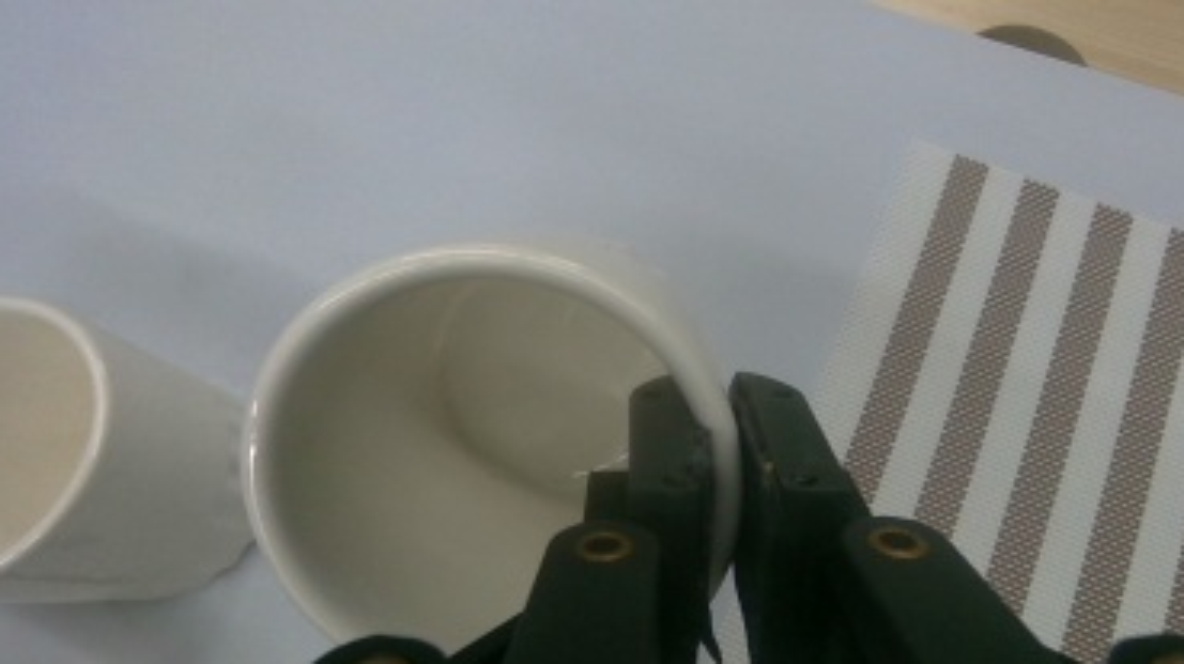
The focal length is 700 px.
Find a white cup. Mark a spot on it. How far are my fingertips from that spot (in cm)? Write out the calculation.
Where the fingertips would meet: at (703, 427), depth ≈ 11.2 cm
White cup: at (367, 444), depth ≈ 13.0 cm
Ahead = object depth − fingertip depth = 13.0 − 11.2 = 1.8 cm
Right of the fingertips ≈ -6.1 cm
Down from the fingertips ≈ 0.4 cm
Total distance = √(ahead² + right² + down²) = √(1.8² + (-6.1)² + 0.4²) = 6.4 cm
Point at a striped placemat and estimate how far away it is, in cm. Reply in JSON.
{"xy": [1070, 399], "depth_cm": 19.8}
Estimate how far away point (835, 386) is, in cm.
20.3
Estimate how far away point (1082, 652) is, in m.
0.18
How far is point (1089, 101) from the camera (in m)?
0.23
